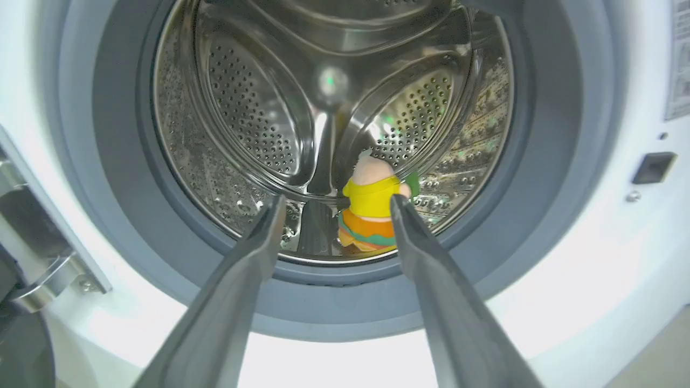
From the lens, the gasket seen at <107, 161> is about 6.2 in away.
The range from the camera to pixel <398, 277> is 10.9 in.
Pixel <485, 215> and the plush toy seen at <371, 213> are 7.8 in apart.
